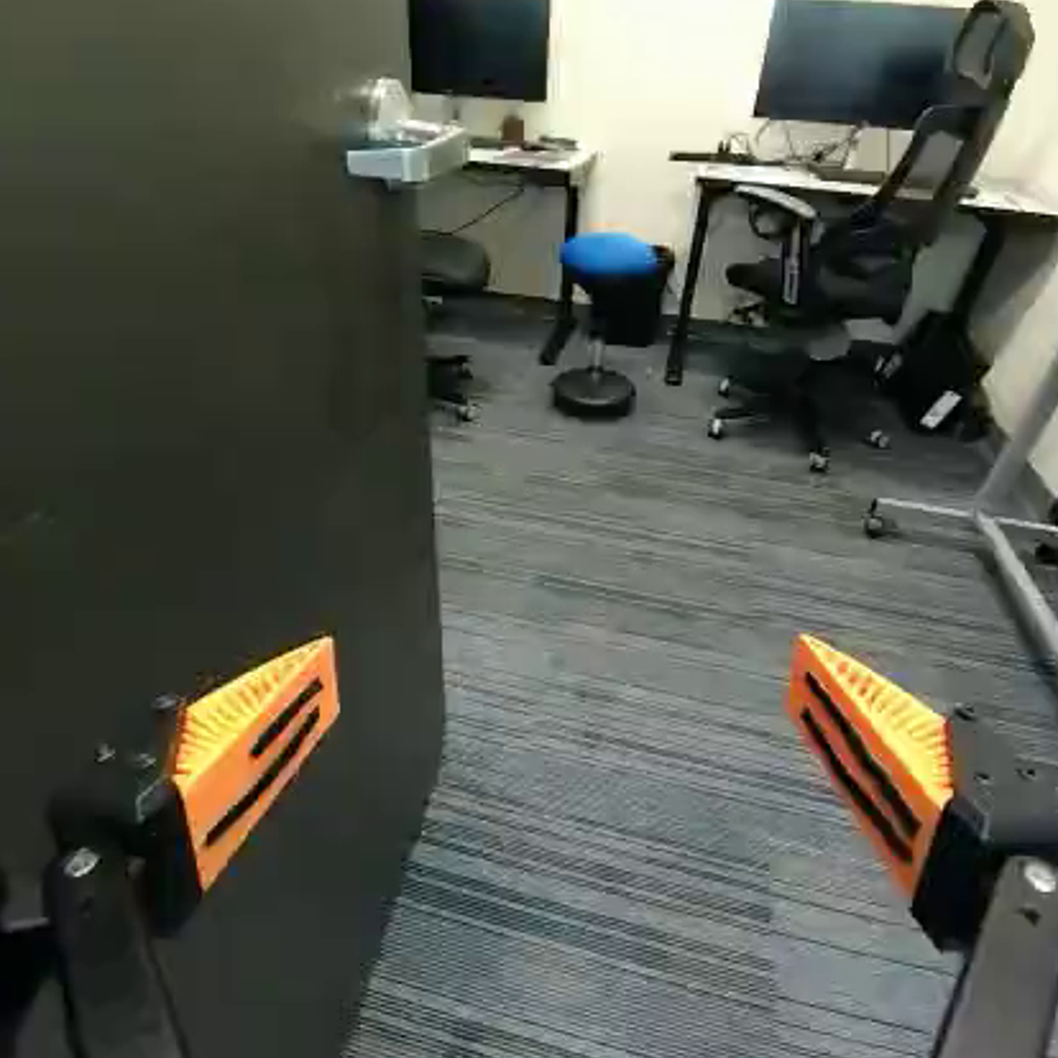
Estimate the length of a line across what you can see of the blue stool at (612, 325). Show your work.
Real size ≈ 59.7 cm
Opposite edges: (607, 414), (618, 233)
Size in pixels = √((618 - 607)² + (414 - 233)²) = 181 px
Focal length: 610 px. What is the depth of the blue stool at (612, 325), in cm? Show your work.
Depth = focal length × real size / size in pixels = 610 × 59.7 / 181 = 201.2 cm
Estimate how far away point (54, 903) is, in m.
0.097
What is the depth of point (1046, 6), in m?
2.102
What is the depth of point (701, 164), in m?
2.330
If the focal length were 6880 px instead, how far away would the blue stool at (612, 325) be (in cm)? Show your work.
Depth = focal length × real size / size in pixels = 6880 × 59.7 / 181 = 2269.3 cm
